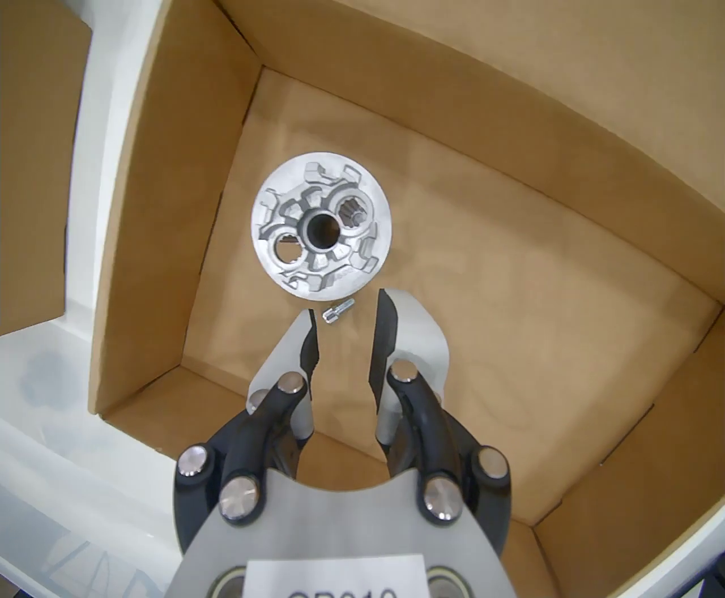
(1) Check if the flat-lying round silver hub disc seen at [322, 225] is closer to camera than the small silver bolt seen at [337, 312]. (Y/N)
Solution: Y.
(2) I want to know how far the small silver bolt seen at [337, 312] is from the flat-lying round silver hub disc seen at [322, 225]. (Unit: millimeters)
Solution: Around 73 millimeters.
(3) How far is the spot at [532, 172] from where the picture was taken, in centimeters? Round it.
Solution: Around 13 centimeters.
